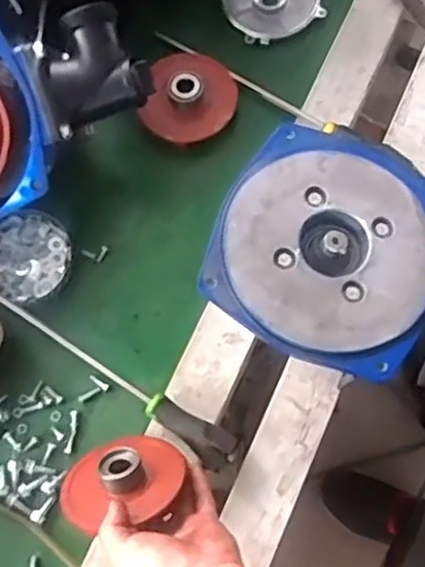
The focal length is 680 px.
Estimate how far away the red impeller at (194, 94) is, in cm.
78.6
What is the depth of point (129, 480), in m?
0.623
